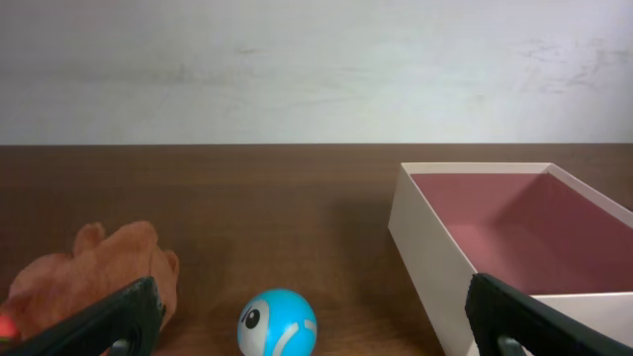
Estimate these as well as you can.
Input: If the hand sits mid-frame, which side of it, left or right, has more room to spare because of the brown plush?
Output: right
Input: Assuming the lens faces north, is the brown plush east or west of the blue ball?
Output: west
